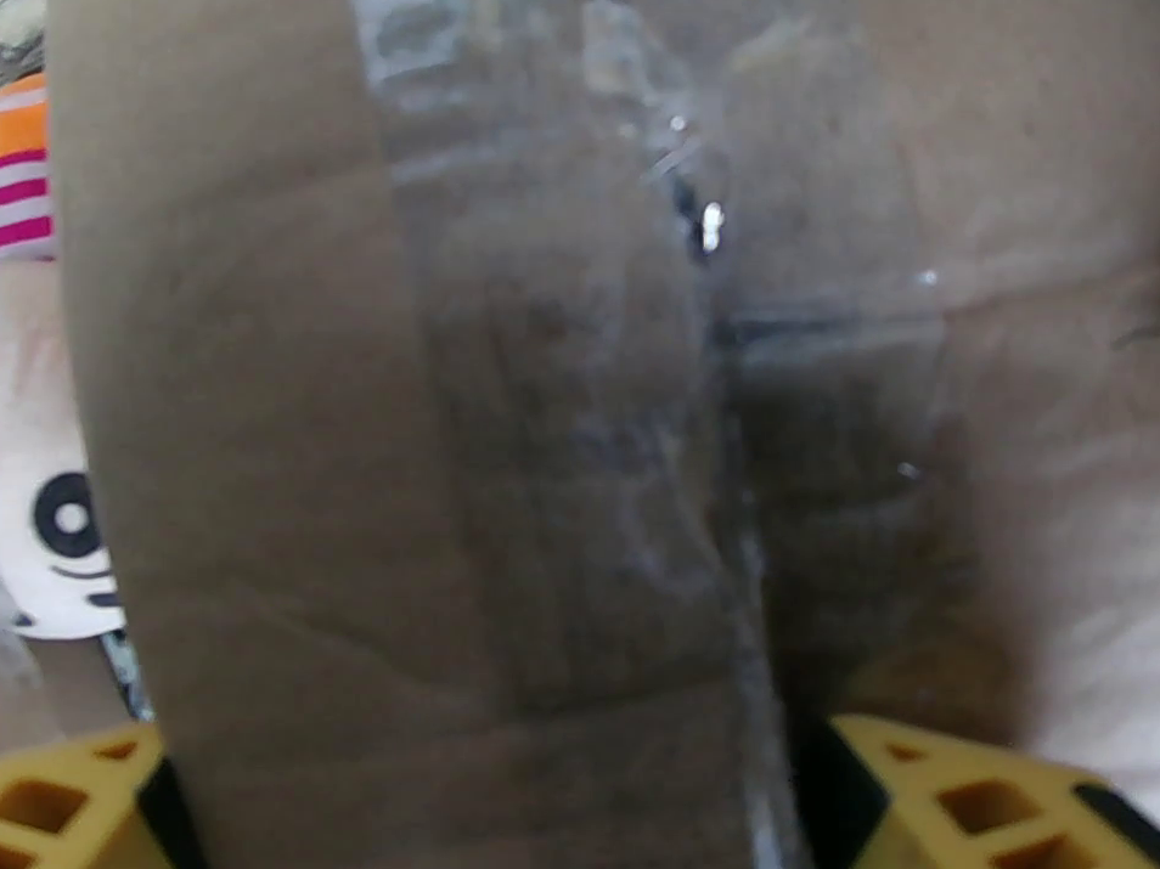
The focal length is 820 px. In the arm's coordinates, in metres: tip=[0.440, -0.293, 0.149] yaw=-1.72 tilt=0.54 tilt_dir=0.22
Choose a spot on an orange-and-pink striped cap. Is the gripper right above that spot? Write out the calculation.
Orange-and-pink striped cap: pixel (0, 188)
Where the gripper would land: (472, 742)
Offset right in the image ≈ -0.151 m
Offset up in the image ≈ 0.100 m
Image right, in the arm's axes = (cos(yaw), sin(yaw)) = (cos(-1.72), sin(-1.72)) = (-0.149, -0.989)
Image up, in the arm's axes = (-sin(yaw), cos(yaw)) = (0.989, -0.149)
Move = offset right · image right + offset up · image up = -0.151 · (-0.149, -0.989) + 0.100 · (0.989, -0.149) = (0.121, 0.134) m
Target = tip + move = (0.440, -0.293) + (0.121, 0.134) = (0.561, -0.159) m
Length of the move = √(0.121² + 0.134²) = 0.181 m
Lined up (within 0.02 m)? 0.181 ≥ 0.02, so no
